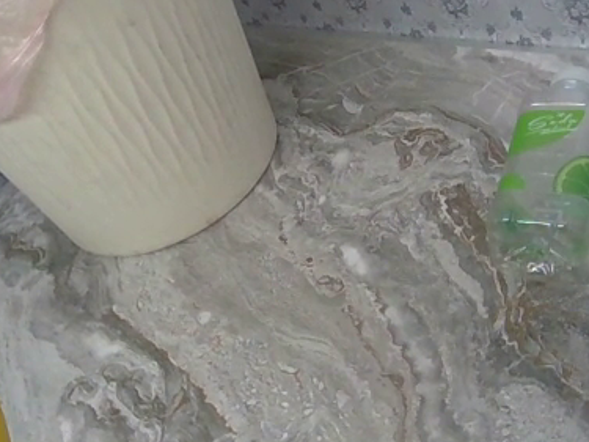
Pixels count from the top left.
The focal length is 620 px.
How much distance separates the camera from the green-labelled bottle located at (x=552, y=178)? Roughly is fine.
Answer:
Approximately 34 cm.
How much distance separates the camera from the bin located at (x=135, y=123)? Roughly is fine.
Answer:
Approximately 42 cm.
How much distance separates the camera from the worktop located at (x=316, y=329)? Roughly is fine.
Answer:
Approximately 40 cm.
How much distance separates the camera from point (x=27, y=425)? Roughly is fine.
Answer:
Approximately 43 cm.
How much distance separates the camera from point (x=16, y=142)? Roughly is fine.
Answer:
Approximately 42 cm.
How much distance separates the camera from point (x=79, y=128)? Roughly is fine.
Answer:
Approximately 41 cm.
